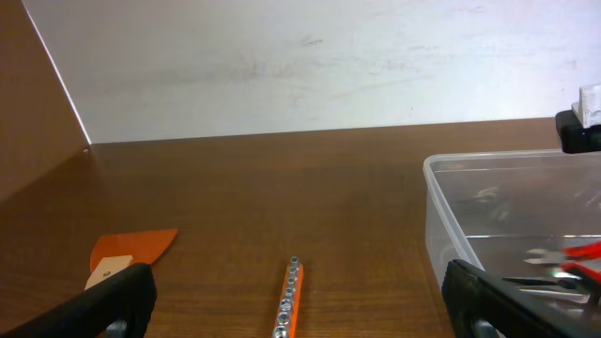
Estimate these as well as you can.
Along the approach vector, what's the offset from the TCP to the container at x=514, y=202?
18.6 centimeters.
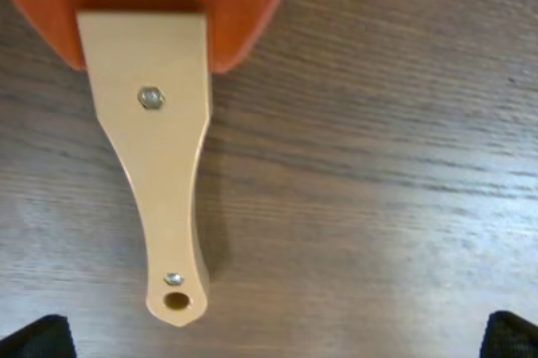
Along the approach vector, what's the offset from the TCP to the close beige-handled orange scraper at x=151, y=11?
5.3 centimeters.
